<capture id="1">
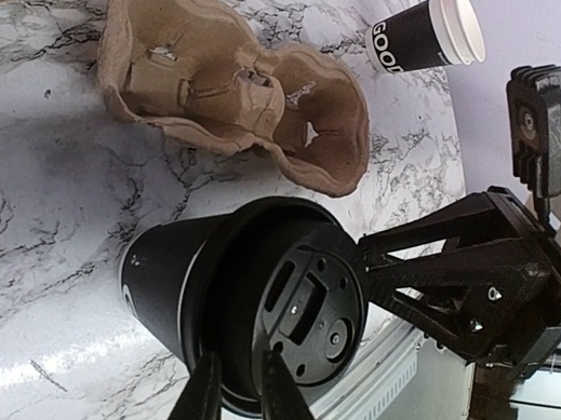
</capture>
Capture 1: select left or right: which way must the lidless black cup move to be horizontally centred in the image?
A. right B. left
B
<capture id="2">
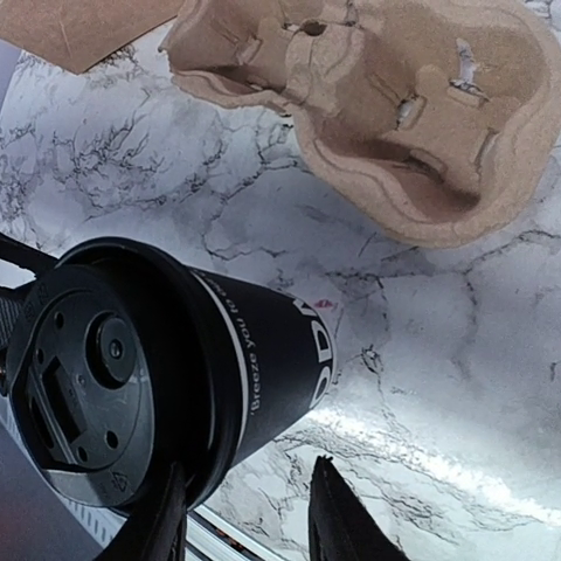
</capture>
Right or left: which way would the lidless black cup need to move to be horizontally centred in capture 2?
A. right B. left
A
